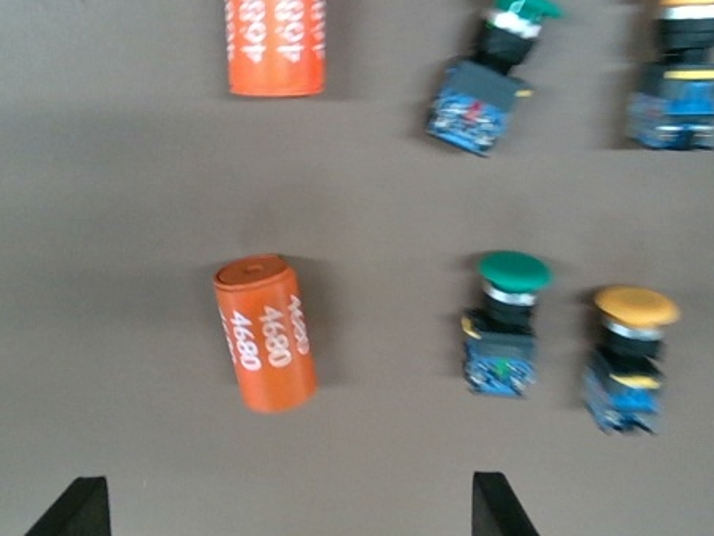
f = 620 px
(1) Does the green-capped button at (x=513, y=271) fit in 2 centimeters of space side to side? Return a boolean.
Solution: false
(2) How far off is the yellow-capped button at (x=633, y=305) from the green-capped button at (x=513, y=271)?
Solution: Just about 7.0 centimeters.
